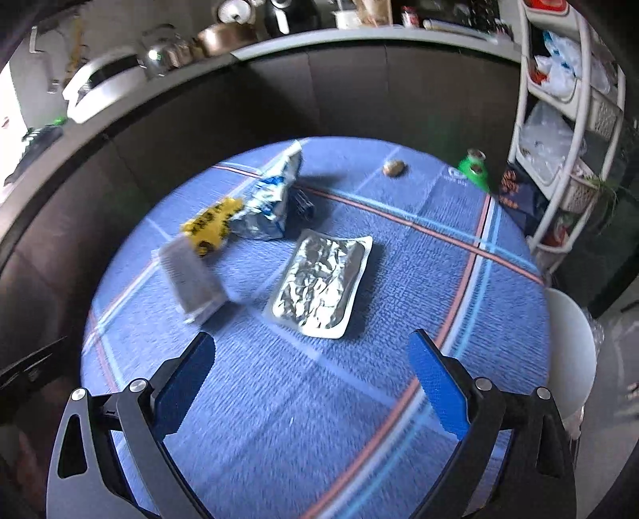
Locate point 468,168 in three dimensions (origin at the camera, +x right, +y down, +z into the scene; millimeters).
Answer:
(522, -336, 655)

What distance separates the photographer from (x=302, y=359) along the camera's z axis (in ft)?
0.559

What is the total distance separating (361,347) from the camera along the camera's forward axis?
0.168 meters

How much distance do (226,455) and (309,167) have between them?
1.140ft

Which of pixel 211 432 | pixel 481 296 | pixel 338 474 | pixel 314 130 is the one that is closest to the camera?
pixel 338 474

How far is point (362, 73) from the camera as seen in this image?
0.714 metres

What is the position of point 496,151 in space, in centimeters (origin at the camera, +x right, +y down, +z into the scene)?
(83.5, -53.0, 78.6)

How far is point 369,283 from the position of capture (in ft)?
0.653

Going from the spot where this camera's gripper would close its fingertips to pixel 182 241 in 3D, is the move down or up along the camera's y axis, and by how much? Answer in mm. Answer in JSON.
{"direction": "up", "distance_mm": 57}

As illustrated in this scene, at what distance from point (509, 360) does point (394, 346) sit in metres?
0.096

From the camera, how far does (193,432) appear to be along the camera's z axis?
5.60 inches

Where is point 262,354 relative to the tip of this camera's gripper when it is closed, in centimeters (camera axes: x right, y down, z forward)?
(-4.0, 3.0, 4.9)

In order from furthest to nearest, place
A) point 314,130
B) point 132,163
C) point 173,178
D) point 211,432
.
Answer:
1. point 314,130
2. point 173,178
3. point 132,163
4. point 211,432

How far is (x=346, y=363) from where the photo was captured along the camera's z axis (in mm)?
163

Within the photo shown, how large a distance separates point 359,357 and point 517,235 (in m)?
0.210

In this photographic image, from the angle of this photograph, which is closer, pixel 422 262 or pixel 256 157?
pixel 422 262

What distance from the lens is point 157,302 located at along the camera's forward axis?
231 mm

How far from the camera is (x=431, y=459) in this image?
0.350ft

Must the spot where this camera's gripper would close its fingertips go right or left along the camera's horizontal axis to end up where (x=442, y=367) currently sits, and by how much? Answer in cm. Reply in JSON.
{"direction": "right", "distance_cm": 4.8}

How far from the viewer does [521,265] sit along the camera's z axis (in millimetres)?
171

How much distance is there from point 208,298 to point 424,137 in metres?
1.061

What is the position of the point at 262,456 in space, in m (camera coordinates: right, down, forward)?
(-0.034, 0.128, 0.128)

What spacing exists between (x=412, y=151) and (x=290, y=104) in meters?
0.809

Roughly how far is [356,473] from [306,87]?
111.4cm

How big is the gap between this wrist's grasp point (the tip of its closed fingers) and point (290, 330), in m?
0.062

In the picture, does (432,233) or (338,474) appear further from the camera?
(432,233)

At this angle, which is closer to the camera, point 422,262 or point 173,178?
point 422,262
